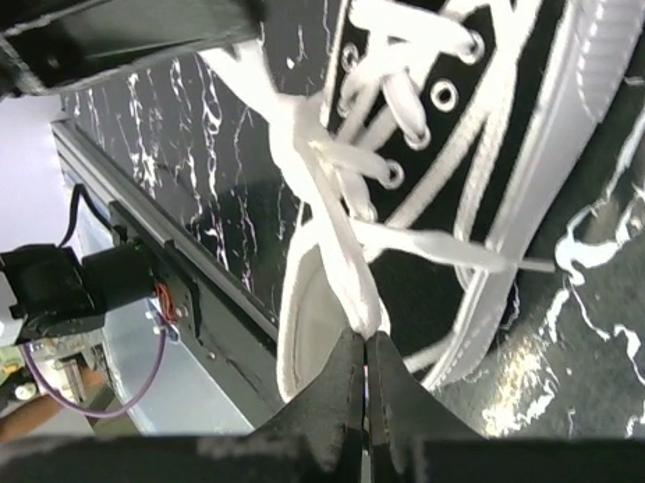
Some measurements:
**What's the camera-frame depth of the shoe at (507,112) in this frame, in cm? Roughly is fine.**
16 cm

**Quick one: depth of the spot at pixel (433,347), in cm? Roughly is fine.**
21 cm

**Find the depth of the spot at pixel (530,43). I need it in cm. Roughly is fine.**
15 cm

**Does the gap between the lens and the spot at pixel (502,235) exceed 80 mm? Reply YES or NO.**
YES

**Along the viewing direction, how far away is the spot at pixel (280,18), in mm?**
306 mm

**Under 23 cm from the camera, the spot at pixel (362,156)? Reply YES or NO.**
YES

